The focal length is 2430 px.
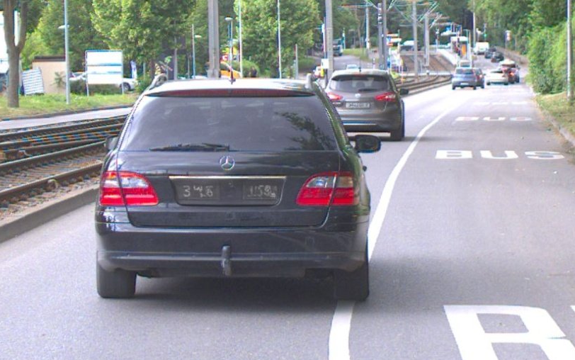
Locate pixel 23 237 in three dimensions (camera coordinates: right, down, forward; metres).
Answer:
(-2.31, 0.50, 21.24)

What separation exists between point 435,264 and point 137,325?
5238 millimetres

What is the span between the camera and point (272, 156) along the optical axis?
14567mm

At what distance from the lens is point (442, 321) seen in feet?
49.3

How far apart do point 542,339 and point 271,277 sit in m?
1.66

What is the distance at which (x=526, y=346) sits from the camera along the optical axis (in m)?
13.6

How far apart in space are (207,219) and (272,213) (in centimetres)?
47

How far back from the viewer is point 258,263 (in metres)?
14.4

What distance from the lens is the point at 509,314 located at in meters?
15.4

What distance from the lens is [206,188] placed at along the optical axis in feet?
47.6

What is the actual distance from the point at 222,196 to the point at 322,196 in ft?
1.96

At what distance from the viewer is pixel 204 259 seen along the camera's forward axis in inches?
573

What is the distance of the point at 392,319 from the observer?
15.1 metres

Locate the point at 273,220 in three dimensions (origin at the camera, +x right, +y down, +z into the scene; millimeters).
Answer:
(-84, 235, 14502)

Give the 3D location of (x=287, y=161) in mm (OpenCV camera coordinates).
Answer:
(4, -113, 14641)

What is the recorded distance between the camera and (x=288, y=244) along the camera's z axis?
14450 mm
